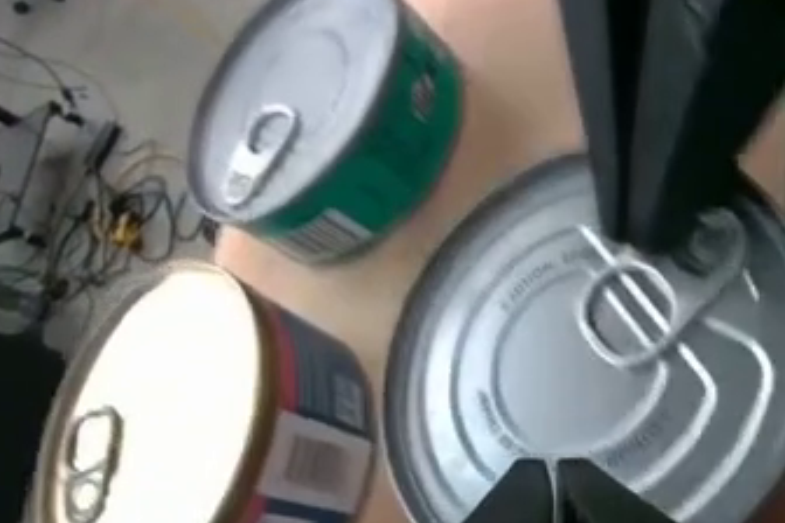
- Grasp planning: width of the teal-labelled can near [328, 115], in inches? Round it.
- About 3 in, judging by the image.
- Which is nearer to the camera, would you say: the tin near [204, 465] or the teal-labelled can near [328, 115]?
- It's the tin.
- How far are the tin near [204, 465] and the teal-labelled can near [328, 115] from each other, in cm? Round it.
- roughly 10 cm
